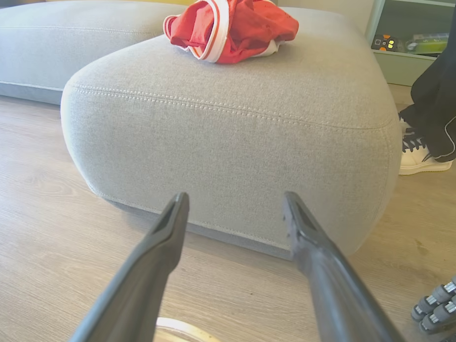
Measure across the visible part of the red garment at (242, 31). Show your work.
Physical size ≈ 21.8 cm
Opposite edges: (164, 31), (296, 31)
Size in the image = 296 − 164 = 132 px
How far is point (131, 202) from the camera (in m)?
0.468
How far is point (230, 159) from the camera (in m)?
0.333
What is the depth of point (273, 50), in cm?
37.5
